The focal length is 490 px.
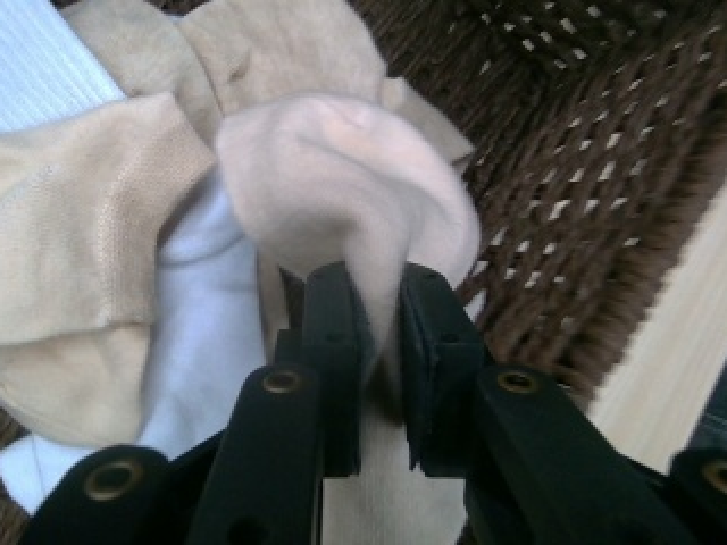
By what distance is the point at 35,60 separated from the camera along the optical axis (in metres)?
0.14

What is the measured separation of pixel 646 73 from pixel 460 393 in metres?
0.15

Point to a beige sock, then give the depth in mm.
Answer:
[23,248], 122 mm

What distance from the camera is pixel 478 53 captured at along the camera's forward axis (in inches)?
8.99

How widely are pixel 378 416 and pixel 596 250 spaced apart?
0.252 feet

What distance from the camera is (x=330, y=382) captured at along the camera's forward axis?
3.05 inches

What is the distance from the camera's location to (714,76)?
141 mm

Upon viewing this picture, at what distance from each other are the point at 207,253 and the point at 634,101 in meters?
0.15

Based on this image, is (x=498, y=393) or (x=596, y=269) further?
(x=596, y=269)

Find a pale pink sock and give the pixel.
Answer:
(355,194)

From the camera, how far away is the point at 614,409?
0.846ft

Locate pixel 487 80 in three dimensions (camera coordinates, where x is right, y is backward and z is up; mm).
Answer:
(56, -230, 88)

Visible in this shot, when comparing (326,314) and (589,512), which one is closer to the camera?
(589,512)

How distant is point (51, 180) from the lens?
0.420ft

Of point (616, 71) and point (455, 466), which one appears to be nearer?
point (455, 466)

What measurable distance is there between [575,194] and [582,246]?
25 millimetres

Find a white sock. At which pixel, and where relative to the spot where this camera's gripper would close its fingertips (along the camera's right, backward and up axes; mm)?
(194,330), offset (-60, -53, -13)

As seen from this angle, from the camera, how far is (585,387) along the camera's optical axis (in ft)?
0.37

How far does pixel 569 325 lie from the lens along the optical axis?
0.12 meters

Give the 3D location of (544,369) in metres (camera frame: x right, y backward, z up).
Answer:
(0.042, -0.118, -0.022)
